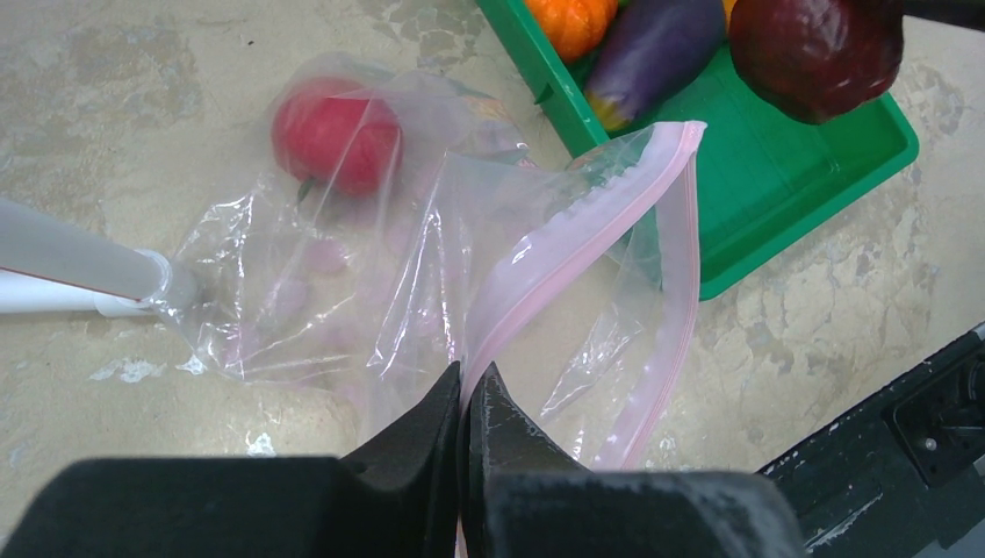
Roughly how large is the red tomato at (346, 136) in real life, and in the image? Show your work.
Real span ~ 7.7 cm
Opposite edges: (271, 138), (401, 136)
Span in pixels = sqrt((401 - 271)**2 + (138 - 136)**2) = 130 px
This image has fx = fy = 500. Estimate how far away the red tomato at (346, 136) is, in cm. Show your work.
Depth = focal length * real span / span in pixels = 500 * 7.7 / 130 = 29.6 cm
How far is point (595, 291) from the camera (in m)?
0.376
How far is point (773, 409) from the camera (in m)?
0.389
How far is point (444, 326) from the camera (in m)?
0.336
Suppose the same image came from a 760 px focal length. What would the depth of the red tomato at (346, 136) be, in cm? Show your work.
Depth = focal length * real span / span in pixels = 760 * 7.7 / 130 = 45.0 cm
